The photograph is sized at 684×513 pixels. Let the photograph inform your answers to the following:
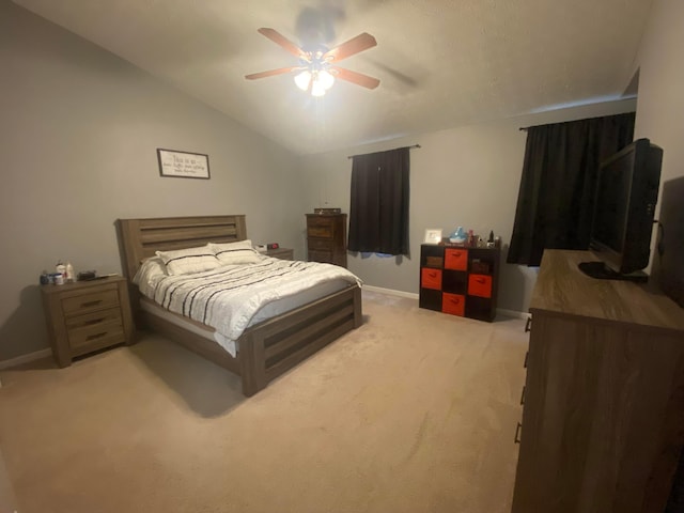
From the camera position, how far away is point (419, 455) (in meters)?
1.61

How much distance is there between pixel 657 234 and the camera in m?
1.40

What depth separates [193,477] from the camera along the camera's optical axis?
1.50 metres

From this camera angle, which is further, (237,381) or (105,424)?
(237,381)

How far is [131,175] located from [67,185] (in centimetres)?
56

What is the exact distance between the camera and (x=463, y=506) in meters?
1.34

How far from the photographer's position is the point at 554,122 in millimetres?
3010

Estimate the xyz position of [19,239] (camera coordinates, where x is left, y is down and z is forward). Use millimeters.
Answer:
(2870, -148, 2576)

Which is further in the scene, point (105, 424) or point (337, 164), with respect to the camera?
point (337, 164)

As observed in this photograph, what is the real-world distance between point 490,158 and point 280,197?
314 cm

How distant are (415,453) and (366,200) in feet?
11.3

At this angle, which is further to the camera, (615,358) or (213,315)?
(213,315)

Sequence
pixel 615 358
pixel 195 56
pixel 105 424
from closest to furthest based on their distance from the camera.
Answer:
pixel 615 358
pixel 105 424
pixel 195 56

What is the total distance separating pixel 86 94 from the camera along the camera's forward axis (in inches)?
112

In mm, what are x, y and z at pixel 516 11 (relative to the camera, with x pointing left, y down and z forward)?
(-1155, -1622, 1912)

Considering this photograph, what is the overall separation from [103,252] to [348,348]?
9.09ft

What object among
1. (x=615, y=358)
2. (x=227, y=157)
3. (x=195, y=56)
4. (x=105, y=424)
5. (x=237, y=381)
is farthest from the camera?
(x=227, y=157)

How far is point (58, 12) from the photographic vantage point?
2.52 m

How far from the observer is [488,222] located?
11.6 ft

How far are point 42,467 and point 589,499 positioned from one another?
8.32 ft

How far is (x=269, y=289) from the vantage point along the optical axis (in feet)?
7.68

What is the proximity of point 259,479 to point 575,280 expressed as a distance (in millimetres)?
1789

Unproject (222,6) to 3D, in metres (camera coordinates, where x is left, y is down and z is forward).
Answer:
(0.91, -1.90, 2.21)
